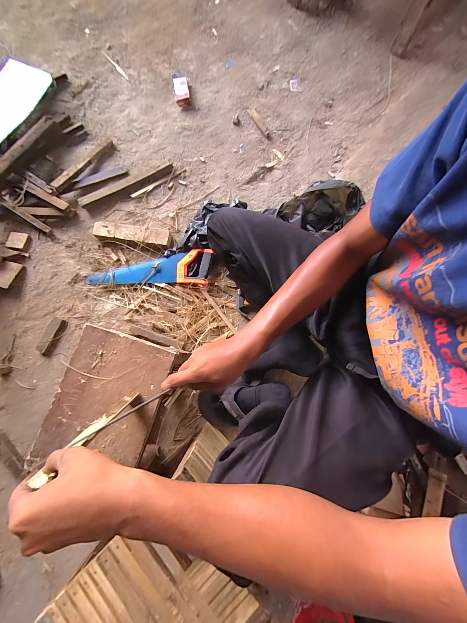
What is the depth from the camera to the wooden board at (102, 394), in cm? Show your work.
Edges: (85, 325), (34, 469)
True size across the view: about 33.1 cm
Size in pixels = sqrt((85 - 34)^2 + (469 - 325)^2) = 153 px
Focal length: about 240 px
Distance from the camera = focal length * true size / size in pixels = 240 * 33.1 / 153 = 51.9 cm
